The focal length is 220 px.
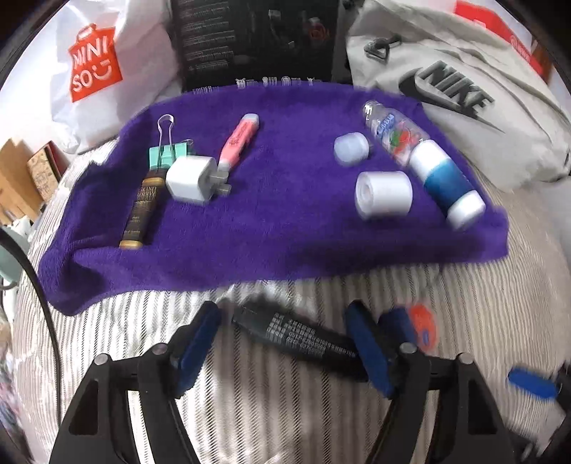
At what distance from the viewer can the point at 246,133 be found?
175 millimetres

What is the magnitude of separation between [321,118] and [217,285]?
19.8 centimetres

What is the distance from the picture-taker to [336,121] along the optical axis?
20.3 centimetres

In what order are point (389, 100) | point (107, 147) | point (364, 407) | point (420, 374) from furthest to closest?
point (107, 147) > point (389, 100) > point (364, 407) > point (420, 374)

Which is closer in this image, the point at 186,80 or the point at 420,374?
the point at 420,374

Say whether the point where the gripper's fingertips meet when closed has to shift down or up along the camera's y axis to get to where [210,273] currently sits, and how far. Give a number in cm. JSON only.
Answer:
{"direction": "up", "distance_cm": 2.1}

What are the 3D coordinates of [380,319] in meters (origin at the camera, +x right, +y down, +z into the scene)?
(0.051, 0.037, 0.101)

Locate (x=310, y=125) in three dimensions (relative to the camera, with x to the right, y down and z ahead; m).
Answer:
(0.029, -0.124, 0.198)

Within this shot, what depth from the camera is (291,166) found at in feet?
0.55

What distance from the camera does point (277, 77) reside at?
237mm

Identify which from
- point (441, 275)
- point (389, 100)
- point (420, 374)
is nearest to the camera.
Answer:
point (420, 374)

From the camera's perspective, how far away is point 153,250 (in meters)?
0.10

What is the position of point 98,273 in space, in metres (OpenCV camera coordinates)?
(-0.119, 0.017, 0.105)

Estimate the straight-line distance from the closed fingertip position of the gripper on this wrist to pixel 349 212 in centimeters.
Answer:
7.7

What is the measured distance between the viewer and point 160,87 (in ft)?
0.68

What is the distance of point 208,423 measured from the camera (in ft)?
0.29

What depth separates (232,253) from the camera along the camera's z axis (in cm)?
9.7

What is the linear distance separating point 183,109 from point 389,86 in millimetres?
256

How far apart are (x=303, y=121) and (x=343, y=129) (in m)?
0.04

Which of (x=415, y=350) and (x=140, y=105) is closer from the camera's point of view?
(x=415, y=350)

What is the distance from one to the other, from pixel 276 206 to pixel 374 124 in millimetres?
137

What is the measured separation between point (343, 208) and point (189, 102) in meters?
0.21

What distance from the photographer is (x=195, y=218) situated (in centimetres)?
14.4

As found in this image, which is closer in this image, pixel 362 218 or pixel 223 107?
pixel 362 218

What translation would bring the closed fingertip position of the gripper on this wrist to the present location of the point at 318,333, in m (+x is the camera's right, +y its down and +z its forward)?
(0.018, 0.008, -0.029)

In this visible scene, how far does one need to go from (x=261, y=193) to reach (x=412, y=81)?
0.24 metres

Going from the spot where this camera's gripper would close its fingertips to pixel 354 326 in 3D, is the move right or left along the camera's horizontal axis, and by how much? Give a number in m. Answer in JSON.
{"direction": "right", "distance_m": 0.035}
